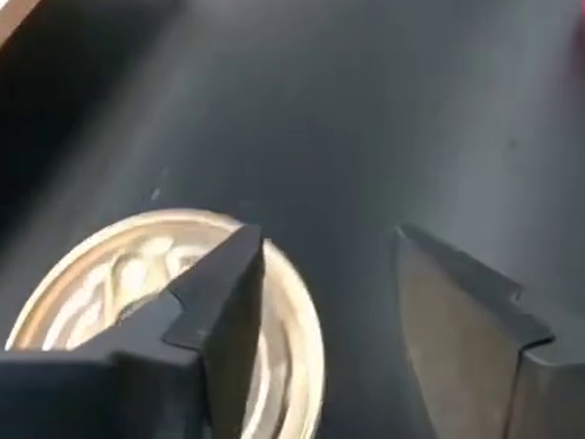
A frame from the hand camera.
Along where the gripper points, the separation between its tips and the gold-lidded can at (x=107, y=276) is 2.4 centimetres.
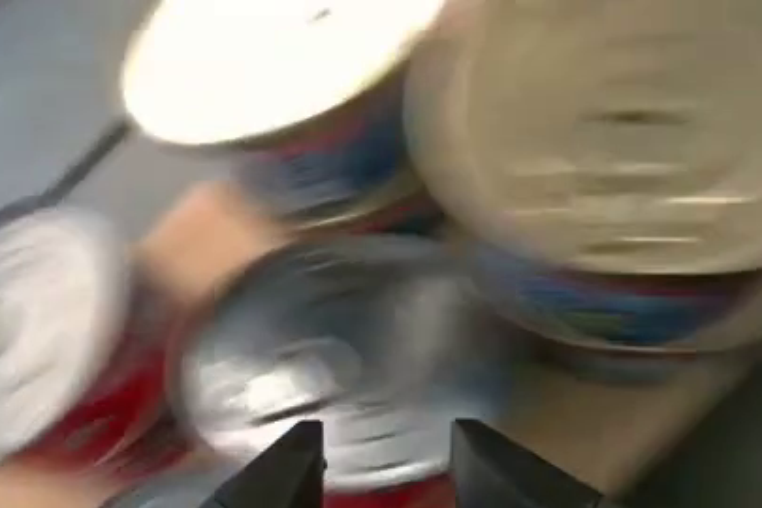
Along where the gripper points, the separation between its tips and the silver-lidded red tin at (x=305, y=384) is 5.9 centimetres.
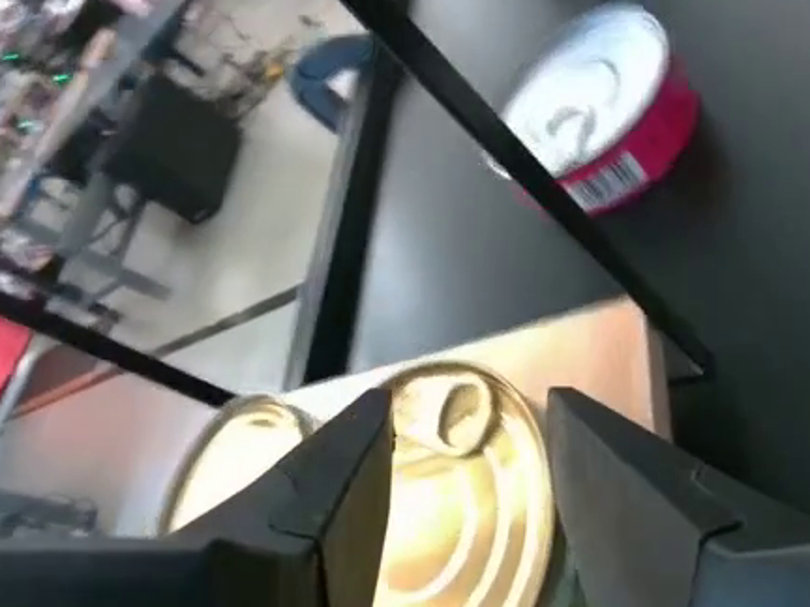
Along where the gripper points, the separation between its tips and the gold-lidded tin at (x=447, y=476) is 3.1 centimetres.
